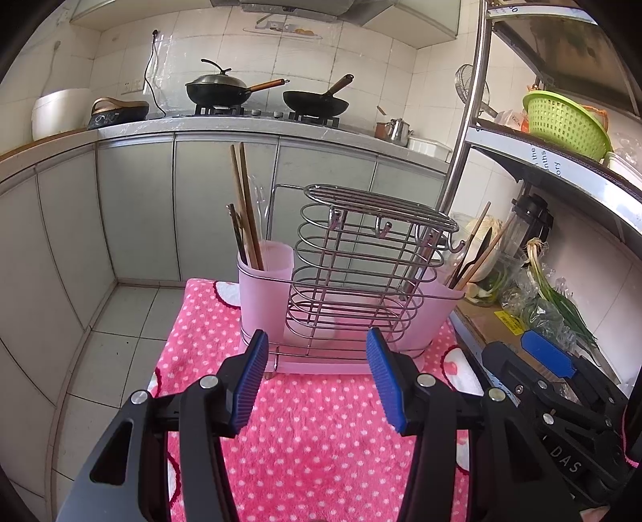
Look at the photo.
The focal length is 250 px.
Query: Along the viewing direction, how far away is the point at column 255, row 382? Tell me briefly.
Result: Roughly 9.3 cm from the viewpoint.
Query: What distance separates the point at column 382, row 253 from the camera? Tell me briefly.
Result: I'd estimate 117.2 cm.
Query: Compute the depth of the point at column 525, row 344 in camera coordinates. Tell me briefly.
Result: Estimated at 15.0 cm.
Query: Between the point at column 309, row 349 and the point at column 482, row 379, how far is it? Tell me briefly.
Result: roughly 36.1 cm
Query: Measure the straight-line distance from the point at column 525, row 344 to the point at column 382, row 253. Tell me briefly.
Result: Straight line: 104.2 cm.
